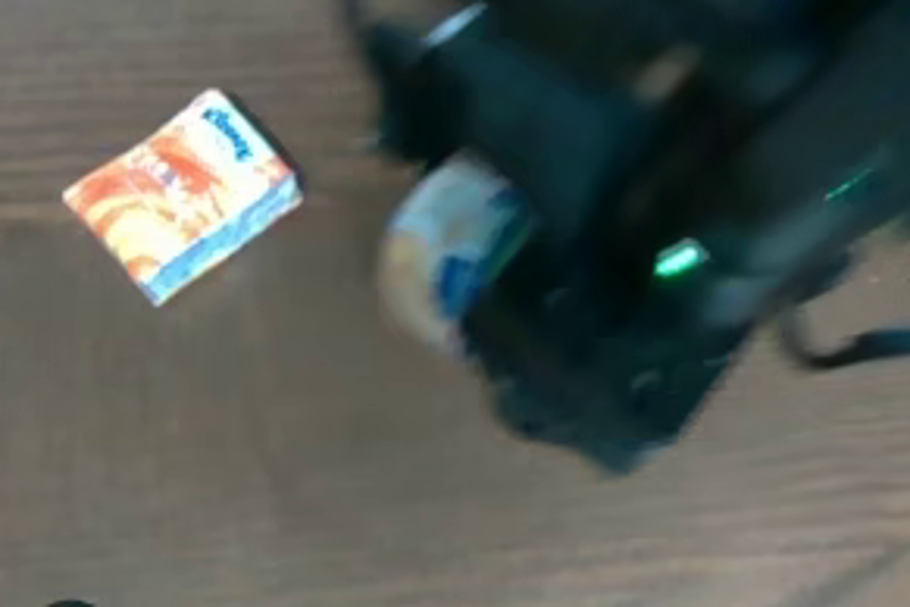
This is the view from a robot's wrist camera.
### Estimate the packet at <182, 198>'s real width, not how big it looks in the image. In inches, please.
2.9 inches

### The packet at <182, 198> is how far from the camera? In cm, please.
38.8 centimeters

